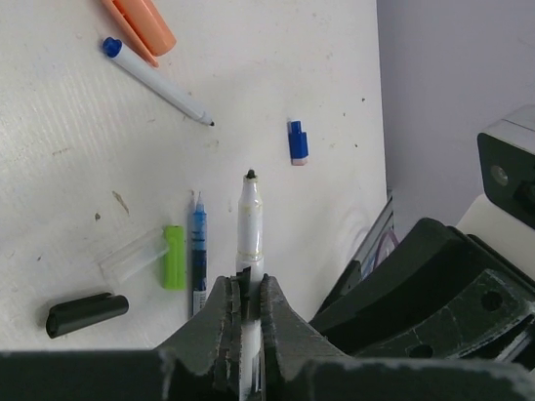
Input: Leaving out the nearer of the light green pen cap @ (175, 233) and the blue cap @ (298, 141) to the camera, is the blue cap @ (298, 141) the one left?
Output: yes
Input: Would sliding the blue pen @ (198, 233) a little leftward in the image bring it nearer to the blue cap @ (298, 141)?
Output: no
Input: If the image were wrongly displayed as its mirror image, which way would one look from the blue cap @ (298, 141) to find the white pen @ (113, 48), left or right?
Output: right
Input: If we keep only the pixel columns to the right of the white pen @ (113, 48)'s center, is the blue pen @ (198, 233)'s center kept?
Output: yes
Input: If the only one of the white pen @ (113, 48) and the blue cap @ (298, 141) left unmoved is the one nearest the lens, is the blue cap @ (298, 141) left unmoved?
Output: no
